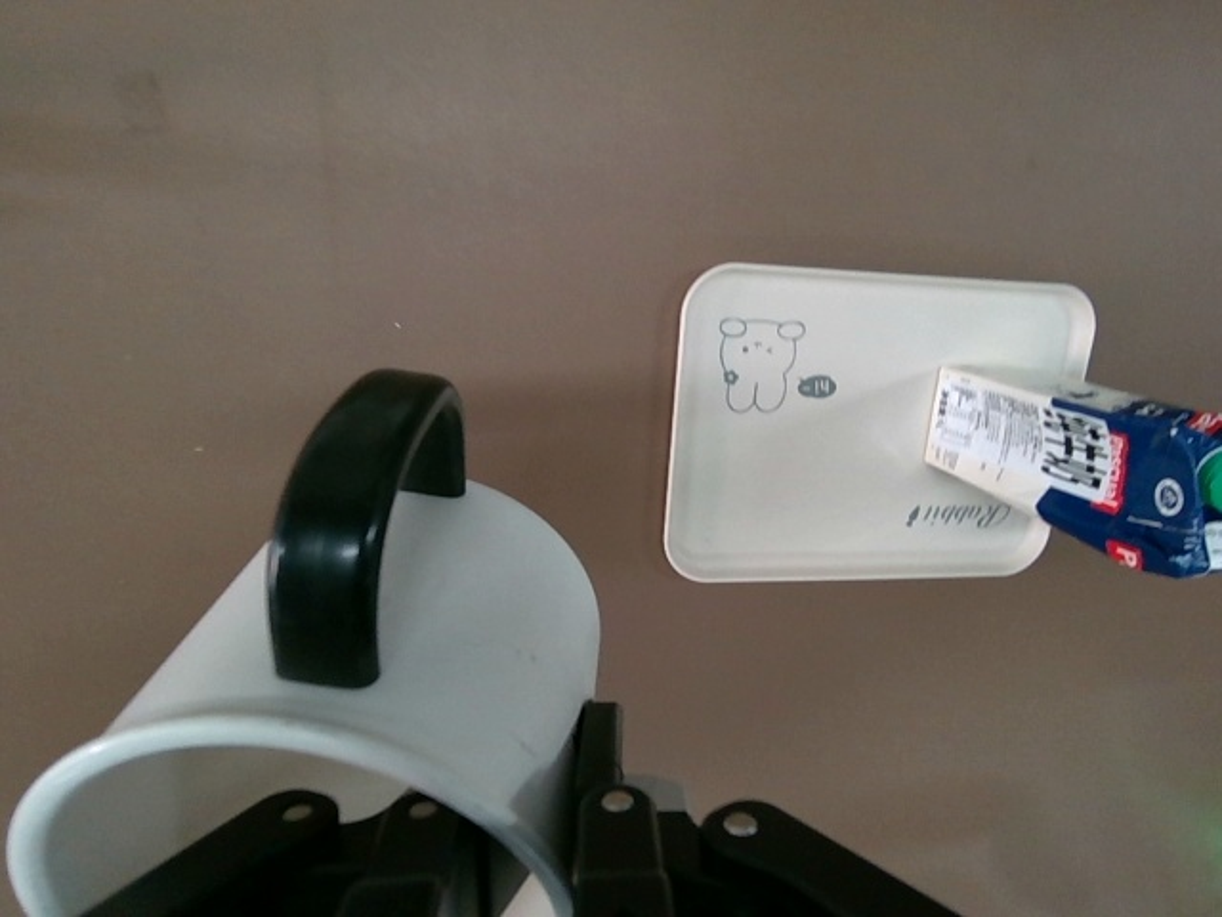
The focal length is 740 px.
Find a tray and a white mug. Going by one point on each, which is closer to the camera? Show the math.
Tray: pixel (799, 478), depth ~ 52.7 cm
White mug: pixel (478, 612), depth ~ 13.8 cm
Depths: 13.8 < 52.7
Answer: white mug
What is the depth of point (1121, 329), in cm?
54.1
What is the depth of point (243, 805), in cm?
16.5
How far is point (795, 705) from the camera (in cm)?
58.1
